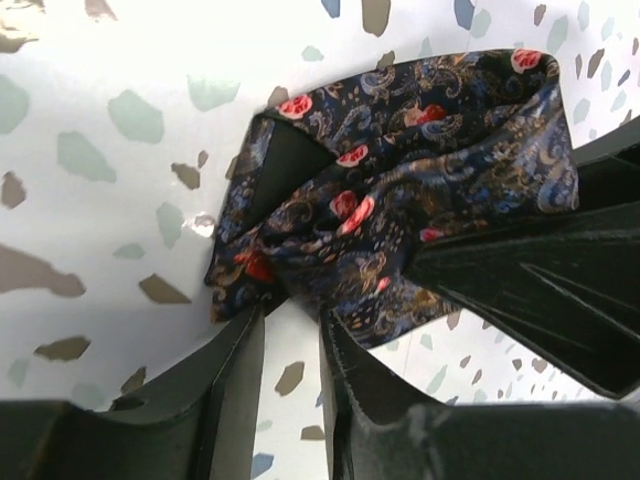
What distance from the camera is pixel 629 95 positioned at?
295 mm

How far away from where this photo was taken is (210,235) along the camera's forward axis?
138 millimetres

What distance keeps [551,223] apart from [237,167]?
0.321 feet

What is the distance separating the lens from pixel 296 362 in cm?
17.6

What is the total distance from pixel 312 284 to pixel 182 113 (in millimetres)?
64

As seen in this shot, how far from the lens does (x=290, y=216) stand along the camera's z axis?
13.9 centimetres

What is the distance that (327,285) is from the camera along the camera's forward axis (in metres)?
0.137

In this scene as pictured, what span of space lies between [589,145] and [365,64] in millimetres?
87

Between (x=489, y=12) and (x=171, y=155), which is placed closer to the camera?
(x=171, y=155)

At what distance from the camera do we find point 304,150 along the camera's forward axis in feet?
0.478

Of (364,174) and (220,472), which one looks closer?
(220,472)

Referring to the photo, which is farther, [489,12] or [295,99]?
[489,12]

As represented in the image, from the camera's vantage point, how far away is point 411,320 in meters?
0.162

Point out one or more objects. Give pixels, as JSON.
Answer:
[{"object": "tie", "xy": [394, 198]}]

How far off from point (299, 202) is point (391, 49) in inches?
2.80

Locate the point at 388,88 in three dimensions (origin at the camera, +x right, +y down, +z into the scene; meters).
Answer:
(0.023, -0.051, 0.146)

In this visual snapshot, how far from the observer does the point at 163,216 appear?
0.417 feet

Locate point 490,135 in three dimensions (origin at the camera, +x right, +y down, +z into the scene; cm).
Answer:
(5.0, -3.1, 12.6)
